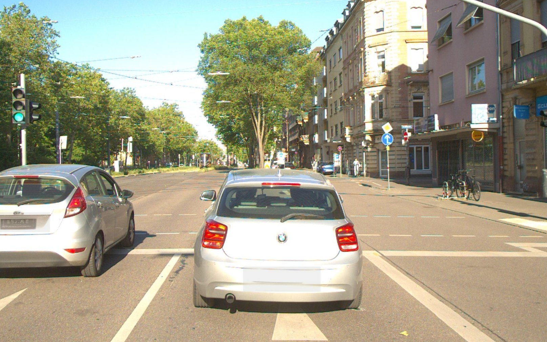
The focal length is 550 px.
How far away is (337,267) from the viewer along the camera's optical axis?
5.09m

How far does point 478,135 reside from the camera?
2535 cm

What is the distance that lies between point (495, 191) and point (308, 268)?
863 inches

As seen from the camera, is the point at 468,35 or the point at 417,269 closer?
the point at 417,269

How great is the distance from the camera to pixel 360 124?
52.8m

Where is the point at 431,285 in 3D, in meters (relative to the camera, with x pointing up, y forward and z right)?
(-1.41, 7.16, 2.04)

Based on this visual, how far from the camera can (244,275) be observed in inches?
197

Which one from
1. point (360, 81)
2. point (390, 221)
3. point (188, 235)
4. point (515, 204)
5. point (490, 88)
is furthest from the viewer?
point (360, 81)

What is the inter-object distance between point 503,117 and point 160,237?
735 inches

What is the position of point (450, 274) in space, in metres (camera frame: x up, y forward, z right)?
(-1.37, 7.72, 2.47)

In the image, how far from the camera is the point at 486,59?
85.5 feet

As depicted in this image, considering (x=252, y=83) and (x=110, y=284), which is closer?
(x=110, y=284)

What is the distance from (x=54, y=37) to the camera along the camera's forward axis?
58008 mm

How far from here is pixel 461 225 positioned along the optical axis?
44.6ft

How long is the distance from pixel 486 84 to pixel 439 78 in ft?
21.0

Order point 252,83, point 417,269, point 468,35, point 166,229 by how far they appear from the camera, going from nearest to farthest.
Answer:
point 417,269, point 166,229, point 468,35, point 252,83

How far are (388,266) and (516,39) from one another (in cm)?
1873

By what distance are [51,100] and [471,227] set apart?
56364mm

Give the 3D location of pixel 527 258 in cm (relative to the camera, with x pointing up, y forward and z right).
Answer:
(-137, 908, 416)

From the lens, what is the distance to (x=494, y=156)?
83.0 ft

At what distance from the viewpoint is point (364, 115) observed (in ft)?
172

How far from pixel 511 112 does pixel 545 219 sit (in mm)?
10618

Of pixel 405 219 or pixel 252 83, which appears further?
pixel 252 83
